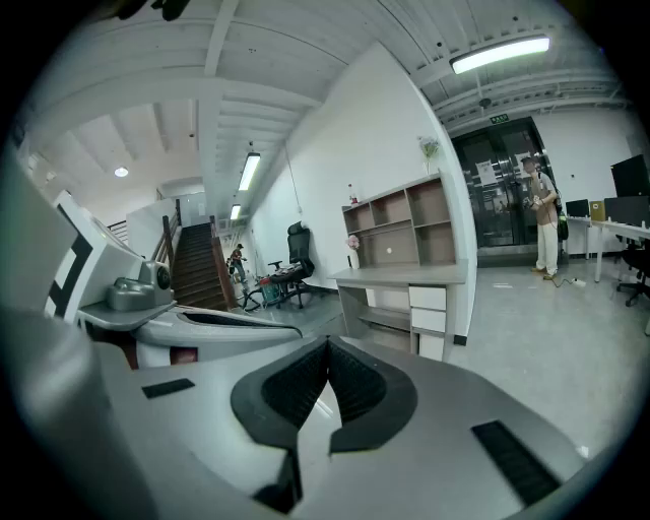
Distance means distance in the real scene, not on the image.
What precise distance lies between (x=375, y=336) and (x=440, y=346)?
2.609 ft

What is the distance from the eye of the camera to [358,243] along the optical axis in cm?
133.3

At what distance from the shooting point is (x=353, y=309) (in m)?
1.382

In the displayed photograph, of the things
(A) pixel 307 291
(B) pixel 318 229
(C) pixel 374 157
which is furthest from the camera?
(A) pixel 307 291

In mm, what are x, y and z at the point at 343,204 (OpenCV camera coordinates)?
(164, -579, 1565)

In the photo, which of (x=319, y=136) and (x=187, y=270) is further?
(x=187, y=270)

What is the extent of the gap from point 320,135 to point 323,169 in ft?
1.472

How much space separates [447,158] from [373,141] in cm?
64.7

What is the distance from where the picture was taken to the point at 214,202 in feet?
10.697

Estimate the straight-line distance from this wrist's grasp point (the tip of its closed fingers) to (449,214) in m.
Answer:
1.046

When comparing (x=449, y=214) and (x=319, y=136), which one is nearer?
(x=449, y=214)

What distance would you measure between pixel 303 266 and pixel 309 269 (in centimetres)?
13.0

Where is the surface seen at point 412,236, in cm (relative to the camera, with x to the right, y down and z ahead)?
(65.1, -17.8, 108.7)

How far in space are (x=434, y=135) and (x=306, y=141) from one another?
166.4 cm

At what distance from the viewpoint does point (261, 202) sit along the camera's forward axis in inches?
144.38

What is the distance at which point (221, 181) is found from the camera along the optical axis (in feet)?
9.095

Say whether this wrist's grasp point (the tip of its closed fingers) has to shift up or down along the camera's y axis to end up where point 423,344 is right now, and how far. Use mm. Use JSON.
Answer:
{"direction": "down", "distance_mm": 493}

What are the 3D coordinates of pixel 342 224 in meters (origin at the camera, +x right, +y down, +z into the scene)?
(0.159, -0.375, 1.645)

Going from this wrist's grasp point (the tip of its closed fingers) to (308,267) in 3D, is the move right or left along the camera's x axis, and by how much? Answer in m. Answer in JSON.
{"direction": "left", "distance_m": 0.277}

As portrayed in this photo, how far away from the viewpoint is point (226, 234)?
414.2 centimetres

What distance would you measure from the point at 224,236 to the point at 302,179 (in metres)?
3.463

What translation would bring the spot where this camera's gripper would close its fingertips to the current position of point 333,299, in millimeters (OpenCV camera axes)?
(82, 501, 1979)

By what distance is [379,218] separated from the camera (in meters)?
1.214

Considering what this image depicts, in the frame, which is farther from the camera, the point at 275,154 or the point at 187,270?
the point at 187,270

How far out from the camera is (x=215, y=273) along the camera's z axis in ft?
10.744

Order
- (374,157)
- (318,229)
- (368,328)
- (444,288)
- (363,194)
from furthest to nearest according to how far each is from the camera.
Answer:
(318,229)
(368,328)
(363,194)
(374,157)
(444,288)

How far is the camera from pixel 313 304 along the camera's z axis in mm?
2107
